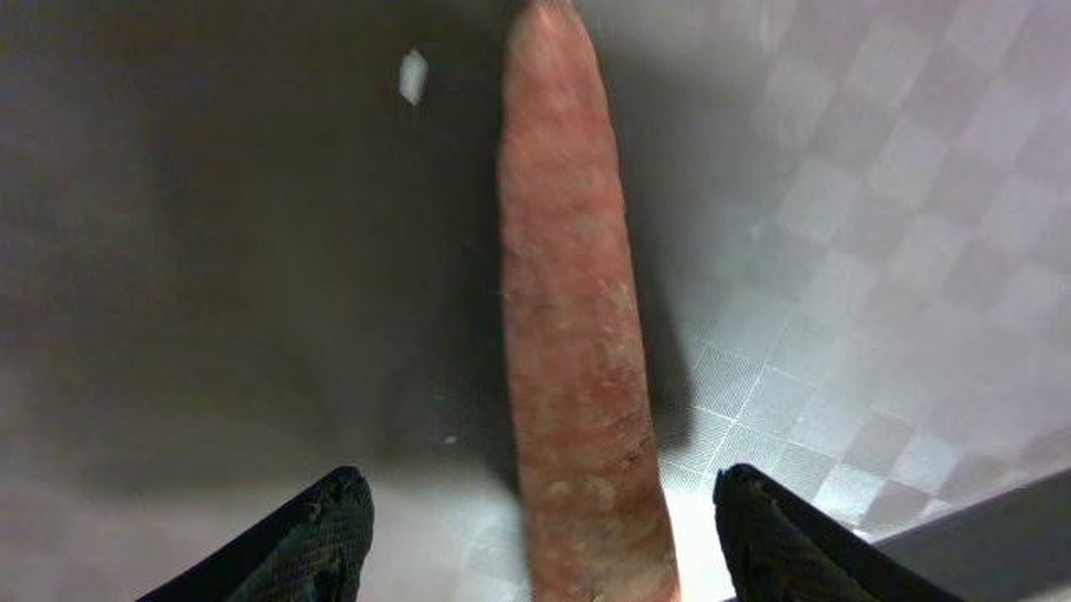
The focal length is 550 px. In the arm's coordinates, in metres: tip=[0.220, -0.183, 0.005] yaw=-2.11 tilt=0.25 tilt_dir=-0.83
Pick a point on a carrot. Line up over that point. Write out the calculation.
Carrot: at (596, 517)
Spot straight below the gripper: (534, 494)
Error right in the image ≈ 0.010 m
Error up in the image ≈ -0.001 m
Image right, in the arm's axes = (cos(yaw), sin(yaw)) = (cos(-2.11), sin(-2.11)) = (-0.513, -0.858)
Image up, in the arm's axes = (-sin(yaw), cos(yaw)) = (0.858, -0.513)
Move = error right · image right + error up · image up = 0.010 · (-0.513, -0.858) + (-0.001) · (0.858, -0.513) = (-0.006, -0.008) m
Target = tip + move = (0.220, -0.183) + (-0.006, -0.008) = (0.214, -0.191) m
Length of the move = √((-0.006)² + (-0.008)²) = 0.010 m
Already lined up (within 0.02 m)? 0.010 < 0.02, so yes
